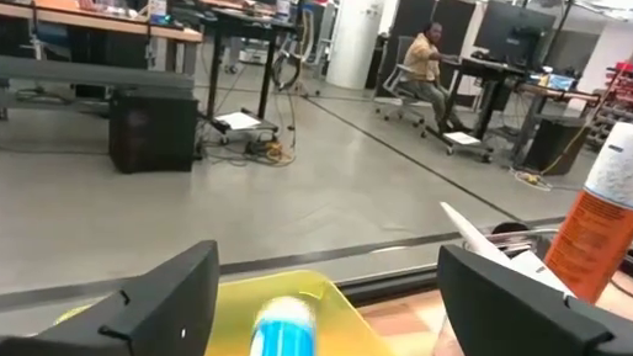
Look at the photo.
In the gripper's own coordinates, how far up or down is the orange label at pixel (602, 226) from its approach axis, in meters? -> down: 0.08
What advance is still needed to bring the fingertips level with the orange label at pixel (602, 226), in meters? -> 0.19
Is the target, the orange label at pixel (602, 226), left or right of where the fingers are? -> right
